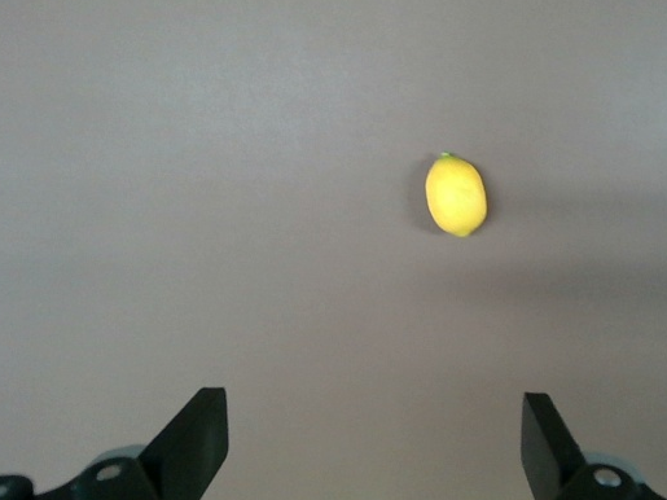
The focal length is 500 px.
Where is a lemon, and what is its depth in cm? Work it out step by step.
Pixel: (456, 194)
Endpoints: (450, 153), (461, 235)
Size in pixels = √((461 - 450)² + (235 - 153)²) = 83 px
Actual size ≈ 9.0 cm
Depth = focal length × actual size / size in pixels = 500 × 9.0 / 83 = 54.2 cm
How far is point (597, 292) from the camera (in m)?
0.594
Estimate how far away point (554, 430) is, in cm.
12.6
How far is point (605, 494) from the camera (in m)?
0.100
